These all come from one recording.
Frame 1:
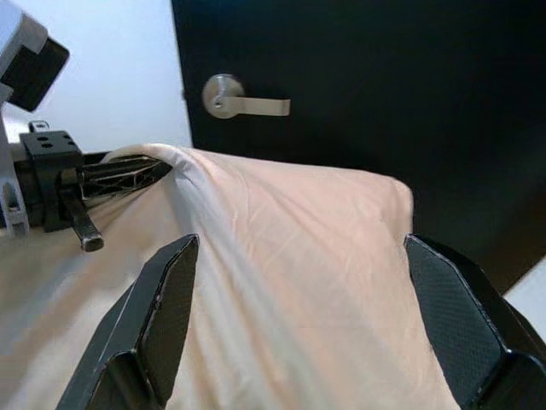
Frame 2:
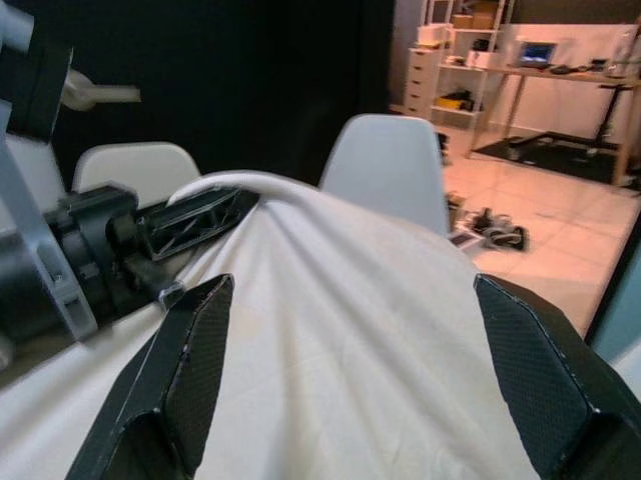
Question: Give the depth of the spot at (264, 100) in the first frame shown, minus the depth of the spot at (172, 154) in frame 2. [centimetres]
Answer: -36.7 centimeters

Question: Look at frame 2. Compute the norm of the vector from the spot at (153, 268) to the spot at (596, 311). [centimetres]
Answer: 98.7 centimeters

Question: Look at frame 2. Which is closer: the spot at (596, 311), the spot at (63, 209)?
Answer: The spot at (63, 209)

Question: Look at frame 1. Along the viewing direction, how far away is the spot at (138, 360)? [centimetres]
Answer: 6.7 centimeters

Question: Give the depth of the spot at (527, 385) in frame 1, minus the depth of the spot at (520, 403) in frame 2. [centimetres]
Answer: -2.0 centimeters

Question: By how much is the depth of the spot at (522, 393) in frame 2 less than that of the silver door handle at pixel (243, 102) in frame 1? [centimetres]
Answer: 42.3 centimeters

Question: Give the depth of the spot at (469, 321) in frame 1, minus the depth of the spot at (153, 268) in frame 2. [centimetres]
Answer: -8.2 centimeters

